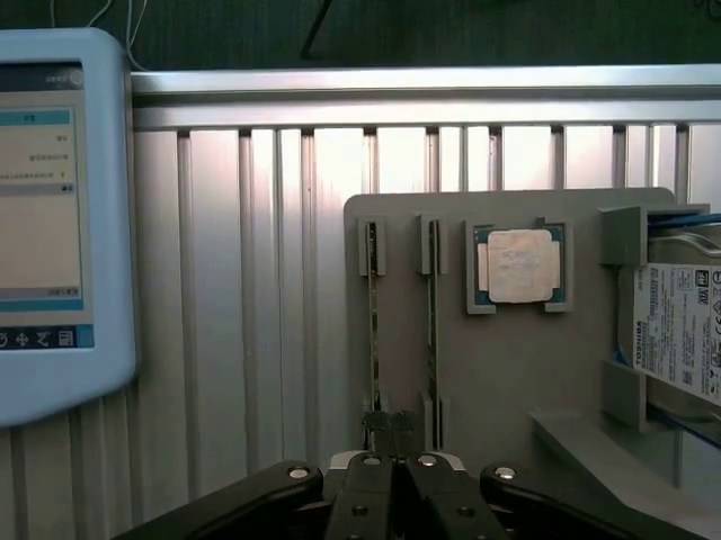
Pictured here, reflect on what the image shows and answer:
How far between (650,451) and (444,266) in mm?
187

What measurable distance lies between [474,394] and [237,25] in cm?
110.2

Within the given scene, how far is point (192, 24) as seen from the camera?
1.064 m

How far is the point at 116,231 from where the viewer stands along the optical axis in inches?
9.86

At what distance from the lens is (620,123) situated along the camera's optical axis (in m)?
0.281

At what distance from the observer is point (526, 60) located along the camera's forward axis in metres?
1.061

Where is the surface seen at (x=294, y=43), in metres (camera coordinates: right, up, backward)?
(-0.156, 0.561, -1.063)

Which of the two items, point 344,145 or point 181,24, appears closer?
point 344,145

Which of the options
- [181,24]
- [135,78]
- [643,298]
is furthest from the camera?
[181,24]

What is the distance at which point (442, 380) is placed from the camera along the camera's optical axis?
280 millimetres

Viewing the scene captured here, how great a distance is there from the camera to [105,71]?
24.6 centimetres

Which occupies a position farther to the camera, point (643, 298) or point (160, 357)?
point (160, 357)

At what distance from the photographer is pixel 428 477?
9.7 centimetres

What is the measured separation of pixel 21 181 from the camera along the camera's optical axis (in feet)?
0.829

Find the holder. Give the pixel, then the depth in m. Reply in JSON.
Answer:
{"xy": [507, 371], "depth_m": 0.280}

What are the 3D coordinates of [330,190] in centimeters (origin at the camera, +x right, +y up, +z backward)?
(-1.8, 5.4, -28.3)

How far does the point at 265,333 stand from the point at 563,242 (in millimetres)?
193

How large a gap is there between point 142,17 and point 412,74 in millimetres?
1088
